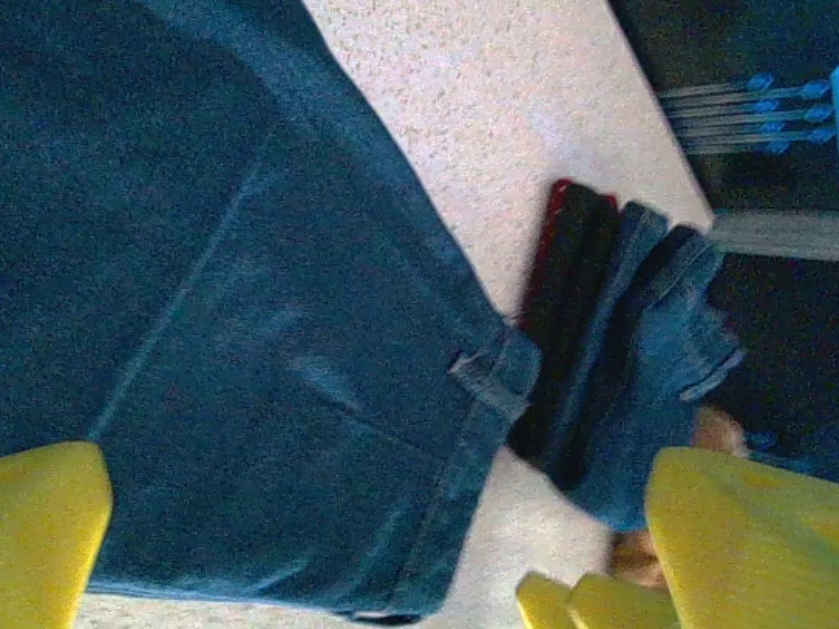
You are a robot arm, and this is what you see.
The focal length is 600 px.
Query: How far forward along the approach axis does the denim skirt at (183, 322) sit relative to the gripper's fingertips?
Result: 0.123 m from the fingertips.
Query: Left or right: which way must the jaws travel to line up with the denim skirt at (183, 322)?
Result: Left.
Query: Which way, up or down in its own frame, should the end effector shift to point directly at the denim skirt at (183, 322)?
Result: You'd move down.
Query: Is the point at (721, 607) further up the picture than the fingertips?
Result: No.
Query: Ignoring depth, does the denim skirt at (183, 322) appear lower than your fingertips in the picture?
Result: No.
